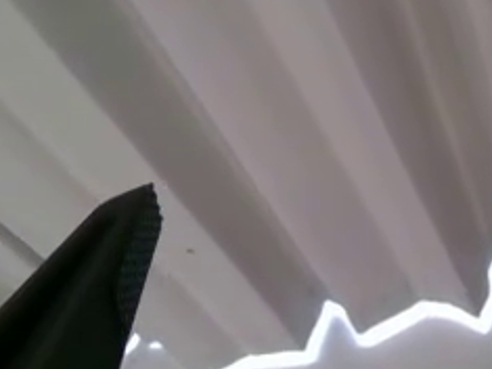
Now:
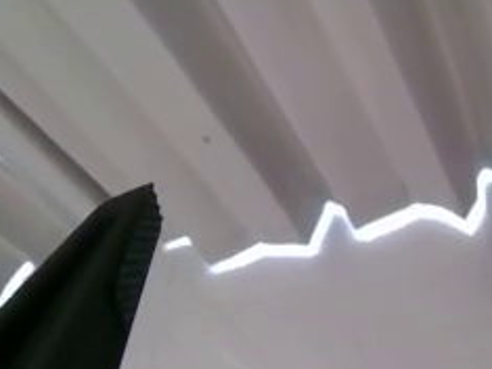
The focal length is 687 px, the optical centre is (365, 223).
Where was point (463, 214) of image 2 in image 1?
[475, 311]
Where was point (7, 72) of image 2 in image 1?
out of view
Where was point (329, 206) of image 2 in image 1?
[328, 306]
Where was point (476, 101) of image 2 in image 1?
[485, 189]
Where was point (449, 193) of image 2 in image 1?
[458, 289]
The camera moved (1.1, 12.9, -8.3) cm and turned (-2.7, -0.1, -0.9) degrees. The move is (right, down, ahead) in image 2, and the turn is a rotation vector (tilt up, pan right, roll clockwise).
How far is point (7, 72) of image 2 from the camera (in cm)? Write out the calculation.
Match in image 1: out of view, so can't triangulate
Depth ≈ 123.4 cm
